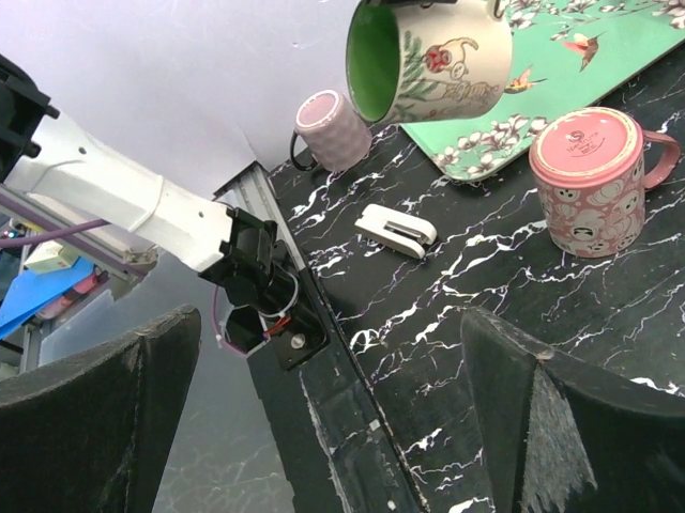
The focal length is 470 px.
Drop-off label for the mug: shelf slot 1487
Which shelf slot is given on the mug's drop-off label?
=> The label gives shelf slot 1487.
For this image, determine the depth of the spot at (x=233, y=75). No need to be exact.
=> 70 cm
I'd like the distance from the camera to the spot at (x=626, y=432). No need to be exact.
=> 6 cm
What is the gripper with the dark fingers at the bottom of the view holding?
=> It isn't holding anything, as the space between its fingers is empty.
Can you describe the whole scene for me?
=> A black surface with white marble-like veins holds two upside-down pink mugs, a small white object and a green tray or mat decorated with flowers and birds. Another mug with a green inside is tilted in the air at the top, and a white and black robot arm is on the left. Two dark gripper fingers show at the bottom of the view.
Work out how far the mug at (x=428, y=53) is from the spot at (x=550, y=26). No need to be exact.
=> 38 cm
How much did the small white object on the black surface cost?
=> Can't tell from the photo.
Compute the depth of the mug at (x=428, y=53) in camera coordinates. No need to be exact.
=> 35 cm
